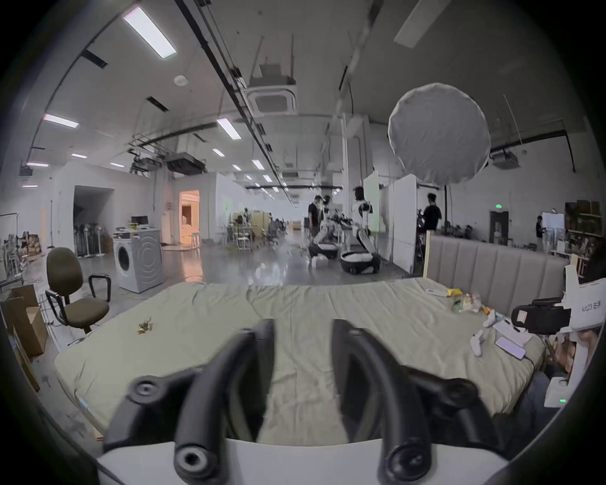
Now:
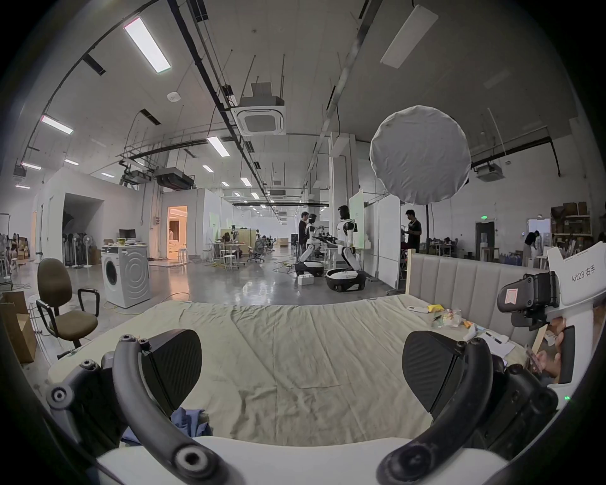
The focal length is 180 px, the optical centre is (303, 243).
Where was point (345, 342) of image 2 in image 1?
[366, 323]
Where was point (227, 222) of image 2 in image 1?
[239, 205]
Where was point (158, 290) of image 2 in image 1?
[171, 274]
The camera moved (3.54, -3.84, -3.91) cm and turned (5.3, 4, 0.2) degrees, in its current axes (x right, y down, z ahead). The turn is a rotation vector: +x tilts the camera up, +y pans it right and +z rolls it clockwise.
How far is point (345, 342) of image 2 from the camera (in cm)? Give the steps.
Match in image 1: (366, 323)
Lens distortion: too large to triangulate
Estimated depth ≈ 72.7 cm
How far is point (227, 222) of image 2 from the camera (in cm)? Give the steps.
Match in image 1: (239, 205)
Lens distortion: small
Without the rotation = (239, 205) rotated by (-5.3, -4, -0.2) degrees = (225, 222)
Parallax in x = 225 − 227 = -2 px, too small to triangulate
Estimated depth ≈ 730.5 cm
